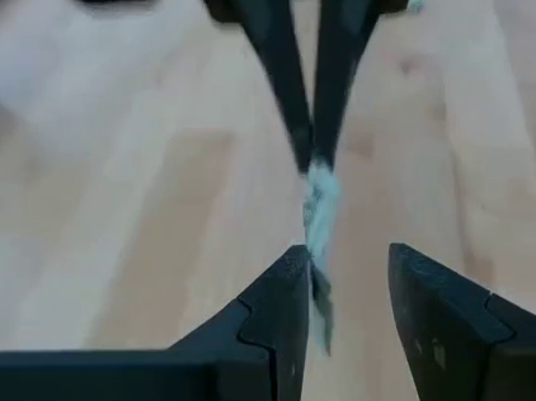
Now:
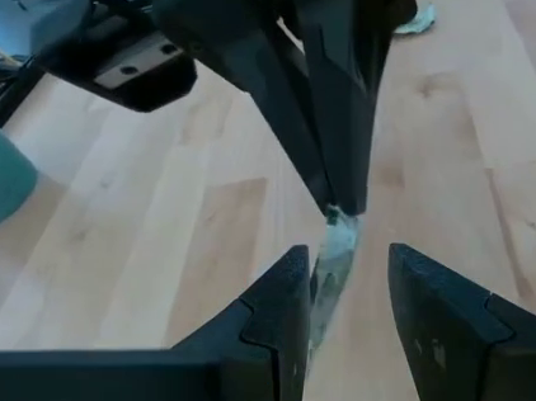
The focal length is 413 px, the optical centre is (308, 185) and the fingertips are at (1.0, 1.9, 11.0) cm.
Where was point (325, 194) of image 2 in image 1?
[307, 146]
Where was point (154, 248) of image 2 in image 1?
[110, 189]
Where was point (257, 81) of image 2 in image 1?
[262, 17]
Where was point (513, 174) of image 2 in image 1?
[475, 158]
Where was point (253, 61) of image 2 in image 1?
out of view
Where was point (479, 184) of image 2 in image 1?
[443, 164]
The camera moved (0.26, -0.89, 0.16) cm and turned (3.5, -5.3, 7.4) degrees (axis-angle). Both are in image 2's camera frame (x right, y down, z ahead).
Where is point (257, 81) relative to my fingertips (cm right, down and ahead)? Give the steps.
In image 1: (262, 17)
Lens distortion: small
With the camera's turn undone = (262, 17) rotated by (-3.5, 5.3, -7.4) degrees = (282, 52)
Disparity in y = 52 − 81 = -29 px
Pixels from centre = 52 − 185 = -133 px
Depth = (focal length × move down − pixels from centre × move ahead) / disparity = (413 × (-0.89) − (-133) × 0.16) / (-29) = (-367.57 − (-21.28)) / (-29) = -346.29 / (-29) = 11.9 cm
Right of the camera = (x − centre x) × depth / focal length = (257 − 308) × 11.9 / 413 = -1.5 cm
Down from the camera = (y − centre y) × depth / focal length = (81 − 185) × 11.9 / 413 = -3.0 cm
Offset = (right, down, depth) − fingertips = (-1.5, -3.0, 11.9) − (1.0, 1.9, 11.0) = (-2.5, -4.9, 0.9) cm
Between the fingers? no
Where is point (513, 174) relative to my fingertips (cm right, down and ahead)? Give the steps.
In image 1: (475, 158)
Lens distortion: small
With the camera's turn undone = (475, 158) rotated by (-3.5, 5.3, -7.4) degrees = (517, 158)
Disparity in y = 158 − 174 = -16 px
Pixels from centre = 158 − 185 = -27 px
Depth = (focal length × move down − pixels from centre × move ahead) / disparity = (413 × (-0.89) − (-27) × 0.16) / (-16) = (-367.57 − (-4.32)) / (-16) = -363.25 / (-16) = 22.7 cm
Right of the camera = (x − centre x) × depth / focal length = (513 − 308) × 22.7 / 413 = 11.3 cm
Down from the camera = (y − centre y) × depth / focal length = (174 − 185) × 22.7 / 413 = -0.6 cm
Offset = (right, down, depth) − fingertips = (11.3, -0.6, 22.7) − (1.0, 1.9, 11.0) = (10.3, -2.5, 11.7) cm
Between the fingers? no
